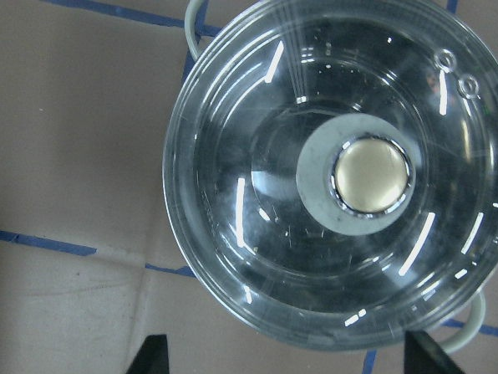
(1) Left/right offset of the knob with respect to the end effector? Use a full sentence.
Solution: To be in line with the knob, the fingertips should slide 5 centimetres right.
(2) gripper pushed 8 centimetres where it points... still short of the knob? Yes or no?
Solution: No
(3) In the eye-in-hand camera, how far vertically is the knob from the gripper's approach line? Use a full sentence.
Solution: Measured in the wrist cam image, the knob's vertical distance from the end effector's aim line is 7 centimetres up.
